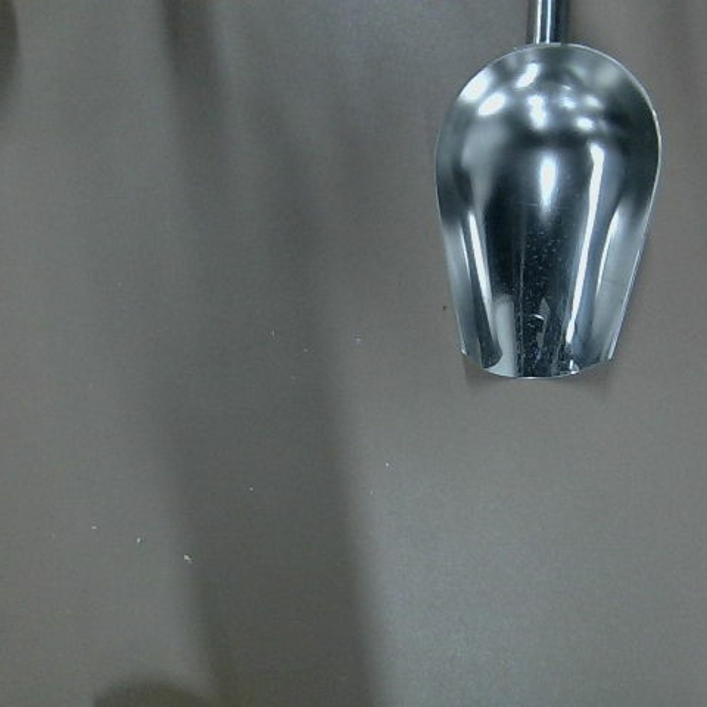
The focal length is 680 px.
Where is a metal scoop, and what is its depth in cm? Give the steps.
Position in the image: (548, 153)
Endpoints: (438, 188), (654, 188)
Size in the image = 654 − 438 = 216 px
Physical size ≈ 9.3 cm
Distance = focal length × physical size ÷ size in the image = 680 × 9.3 ÷ 216 = 29.3 cm
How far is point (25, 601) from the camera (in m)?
0.35
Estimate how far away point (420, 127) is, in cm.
33.3
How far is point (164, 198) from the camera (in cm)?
34.2
